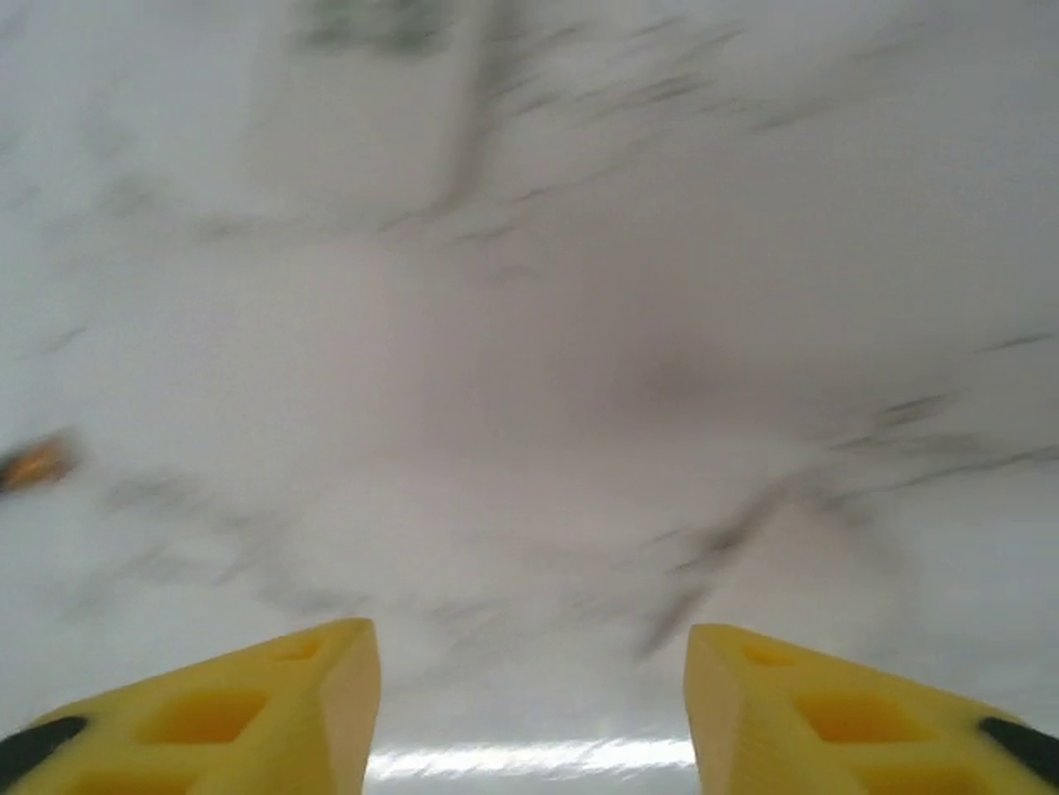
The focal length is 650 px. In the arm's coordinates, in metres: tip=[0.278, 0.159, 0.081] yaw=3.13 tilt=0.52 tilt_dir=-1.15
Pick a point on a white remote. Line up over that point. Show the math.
White remote: at (369, 81)
Spot straight below the gripper: (601, 560)
Gap right in the image ≈ -0.061 m
Gap up in the image ≈ 0.125 m
Image right, in the arm's axes = (cos(yaw), sin(yaw)) = (cos(3.13), sin(3.13)) = (-1.000, 0.012)
Image up, in the arm's axes = (-sin(yaw), cos(yaw)) = (-0.012, -1.000)
Move = gap right × image right + gap up × image up = -0.061 × (-1.000, 0.012) + 0.125 × (-0.012, -1.000) = (0.059, -0.126) m
Goal = tip + move = (0.278, 0.159) + (0.059, -0.126) = (0.337, 0.033) m
Distance to move = √(0.059² + (-0.126)²) = 0.139 m
Lined up before moving (within 0.02 m)? 0.139 ≥ 0.02, so no
